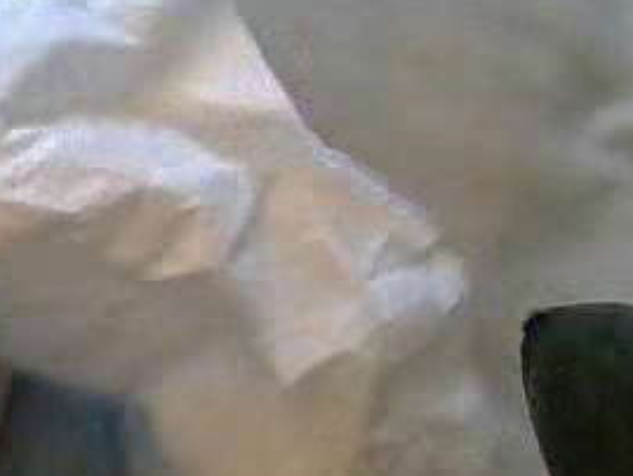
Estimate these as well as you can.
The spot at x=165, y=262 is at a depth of 0.092 m.
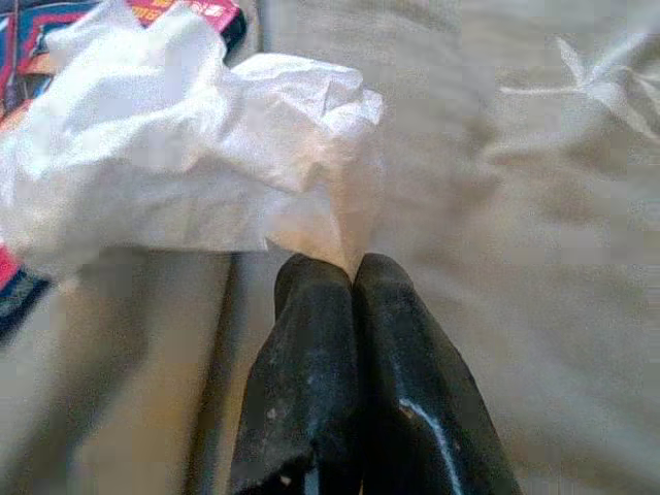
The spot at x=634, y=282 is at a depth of 0.145 m.
